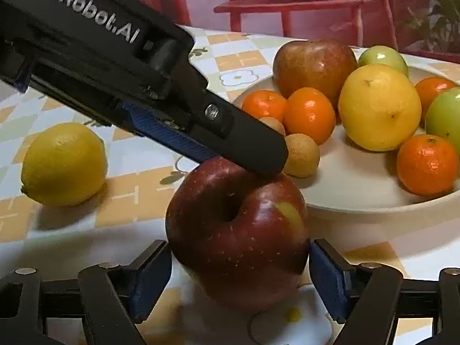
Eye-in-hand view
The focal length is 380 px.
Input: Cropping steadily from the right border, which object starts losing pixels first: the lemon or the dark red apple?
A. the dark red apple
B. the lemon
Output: A
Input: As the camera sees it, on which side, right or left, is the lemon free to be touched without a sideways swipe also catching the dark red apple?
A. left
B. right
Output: A
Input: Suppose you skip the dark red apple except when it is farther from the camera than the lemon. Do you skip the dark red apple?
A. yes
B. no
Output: A
